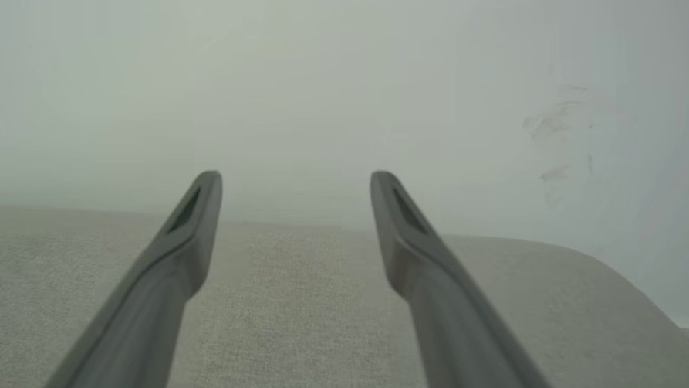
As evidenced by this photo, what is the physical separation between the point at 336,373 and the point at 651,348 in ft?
0.921

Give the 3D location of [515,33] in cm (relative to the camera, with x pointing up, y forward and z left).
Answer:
(23.8, 57.4, -25.1)

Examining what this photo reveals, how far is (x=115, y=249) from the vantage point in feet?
1.339

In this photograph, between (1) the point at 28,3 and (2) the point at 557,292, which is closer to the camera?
(2) the point at 557,292

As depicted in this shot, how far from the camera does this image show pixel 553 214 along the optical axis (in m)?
0.701

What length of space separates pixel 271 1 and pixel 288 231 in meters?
0.349

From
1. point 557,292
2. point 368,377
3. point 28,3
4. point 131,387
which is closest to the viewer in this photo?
point 131,387

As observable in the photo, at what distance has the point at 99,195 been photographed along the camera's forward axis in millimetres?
684

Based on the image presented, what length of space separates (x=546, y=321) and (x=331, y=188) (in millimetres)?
383

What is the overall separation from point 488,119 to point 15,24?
815 mm

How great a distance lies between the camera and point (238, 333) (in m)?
0.318

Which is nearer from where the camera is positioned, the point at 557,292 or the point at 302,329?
the point at 302,329

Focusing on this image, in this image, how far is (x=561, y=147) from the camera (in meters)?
0.651

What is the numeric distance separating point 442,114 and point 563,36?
0.200 metres

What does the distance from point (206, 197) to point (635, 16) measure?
2.303 feet

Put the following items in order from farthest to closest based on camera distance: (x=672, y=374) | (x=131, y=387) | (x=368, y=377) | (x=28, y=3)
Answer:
1. (x=28, y=3)
2. (x=672, y=374)
3. (x=368, y=377)
4. (x=131, y=387)

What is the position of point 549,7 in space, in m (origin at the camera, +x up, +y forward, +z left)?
(0.270, 0.559, -0.295)

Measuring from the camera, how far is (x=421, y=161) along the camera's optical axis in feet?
2.159

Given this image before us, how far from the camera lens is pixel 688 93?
2.017ft

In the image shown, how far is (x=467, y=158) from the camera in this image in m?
0.657

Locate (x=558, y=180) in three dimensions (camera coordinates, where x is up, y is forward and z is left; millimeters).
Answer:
(25, 675, -352)

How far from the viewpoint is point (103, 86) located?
0.594 m

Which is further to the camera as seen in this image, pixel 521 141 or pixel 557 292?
pixel 521 141
